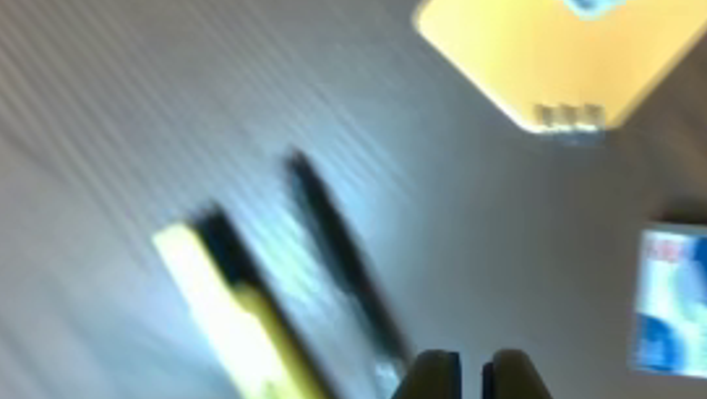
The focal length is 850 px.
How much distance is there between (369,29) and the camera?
32.2 centimetres

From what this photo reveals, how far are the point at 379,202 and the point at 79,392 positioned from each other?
162 millimetres

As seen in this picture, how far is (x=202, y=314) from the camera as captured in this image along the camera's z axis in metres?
0.353

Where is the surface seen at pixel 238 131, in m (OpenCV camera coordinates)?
(-0.045, -0.028, 0.347)

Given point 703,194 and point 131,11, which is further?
point 131,11

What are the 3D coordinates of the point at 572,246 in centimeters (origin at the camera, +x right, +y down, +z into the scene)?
(8.3, 1.8, 31.5)

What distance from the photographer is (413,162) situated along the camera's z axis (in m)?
0.328

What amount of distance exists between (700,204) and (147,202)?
22.1 centimetres

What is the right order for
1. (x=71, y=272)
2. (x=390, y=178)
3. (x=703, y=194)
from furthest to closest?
1. (x=71, y=272)
2. (x=390, y=178)
3. (x=703, y=194)

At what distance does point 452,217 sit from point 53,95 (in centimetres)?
17.5

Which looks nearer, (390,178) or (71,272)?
(390,178)

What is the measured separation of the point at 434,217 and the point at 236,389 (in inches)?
4.47

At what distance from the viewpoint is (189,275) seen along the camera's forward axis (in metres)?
0.350

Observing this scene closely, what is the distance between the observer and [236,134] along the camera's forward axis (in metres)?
0.348

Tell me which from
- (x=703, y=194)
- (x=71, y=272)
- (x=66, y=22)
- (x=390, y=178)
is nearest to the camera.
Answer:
(x=703, y=194)

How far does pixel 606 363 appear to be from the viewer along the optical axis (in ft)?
1.053

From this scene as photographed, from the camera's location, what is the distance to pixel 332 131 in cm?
33.5

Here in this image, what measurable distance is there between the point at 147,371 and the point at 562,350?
0.175m

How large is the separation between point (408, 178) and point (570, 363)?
94 mm

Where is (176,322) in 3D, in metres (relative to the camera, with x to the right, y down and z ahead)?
(-0.072, 0.050, 0.373)

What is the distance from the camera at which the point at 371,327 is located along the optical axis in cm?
34.7

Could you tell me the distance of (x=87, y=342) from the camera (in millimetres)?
389

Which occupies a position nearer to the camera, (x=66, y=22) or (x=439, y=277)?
(x=439, y=277)
